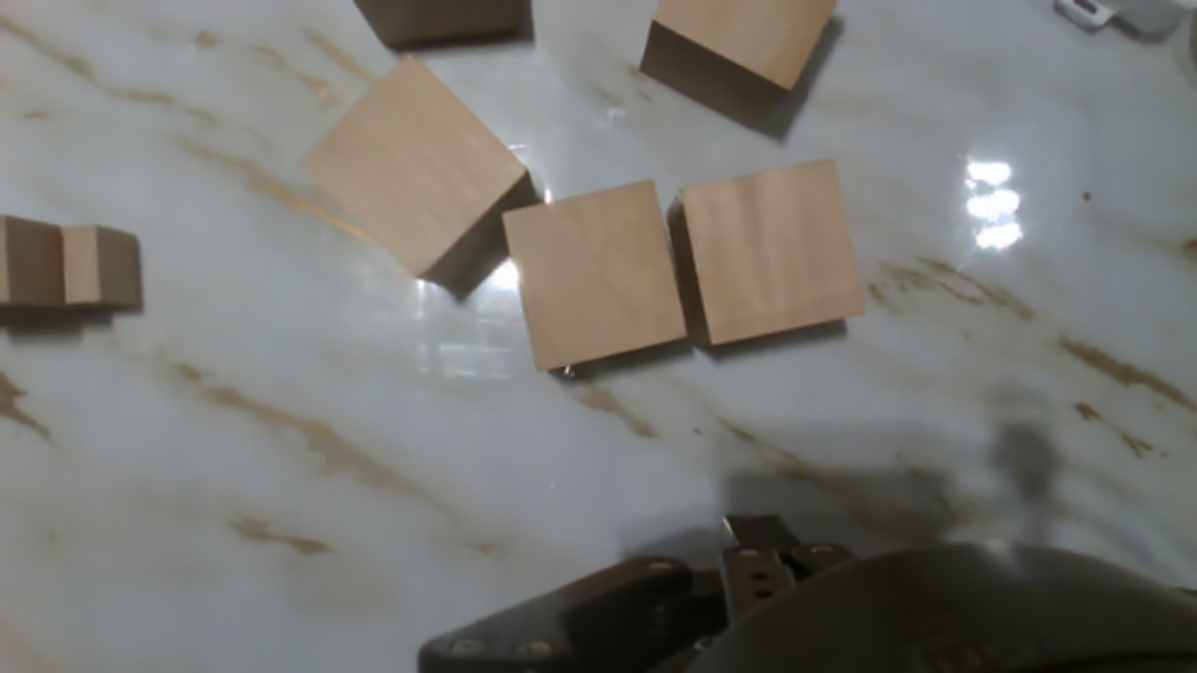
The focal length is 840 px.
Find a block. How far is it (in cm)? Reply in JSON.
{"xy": [588, 242], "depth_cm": 31.0}
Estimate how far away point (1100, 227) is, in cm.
37.9
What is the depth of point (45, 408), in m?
0.357
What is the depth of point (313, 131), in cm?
36.3
